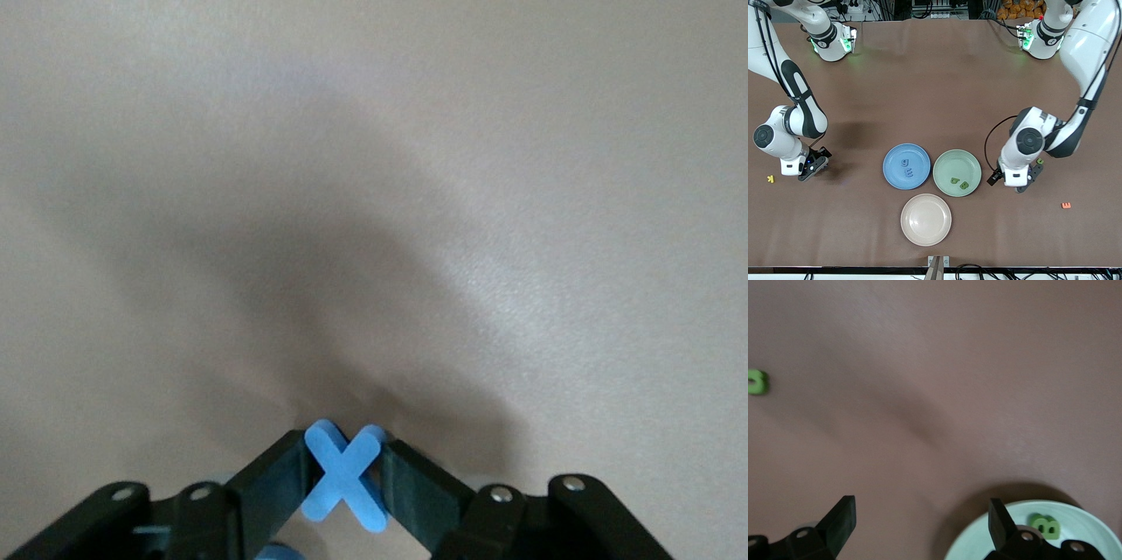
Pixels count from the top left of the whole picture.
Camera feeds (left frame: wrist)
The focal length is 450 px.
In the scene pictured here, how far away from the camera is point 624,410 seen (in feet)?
0.465

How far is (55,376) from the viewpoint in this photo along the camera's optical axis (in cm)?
14.9

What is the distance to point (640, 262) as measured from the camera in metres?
0.139

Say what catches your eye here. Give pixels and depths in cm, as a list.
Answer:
- blue cross [345,474]: 13.2 cm

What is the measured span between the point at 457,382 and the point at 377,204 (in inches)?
2.42

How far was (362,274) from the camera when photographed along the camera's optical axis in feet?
0.469

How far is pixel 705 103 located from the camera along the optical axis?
0.135 m

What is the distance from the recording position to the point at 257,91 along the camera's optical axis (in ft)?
0.463

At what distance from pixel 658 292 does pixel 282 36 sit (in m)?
0.141

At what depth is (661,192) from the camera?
0.137 metres

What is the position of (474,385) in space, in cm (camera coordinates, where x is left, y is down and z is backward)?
(-3.1, 3.3, -14.4)

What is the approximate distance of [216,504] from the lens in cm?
10.2

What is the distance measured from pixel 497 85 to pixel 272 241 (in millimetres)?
85

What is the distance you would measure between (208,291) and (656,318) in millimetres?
141

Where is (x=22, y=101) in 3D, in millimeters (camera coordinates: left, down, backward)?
(114, -58, -145)
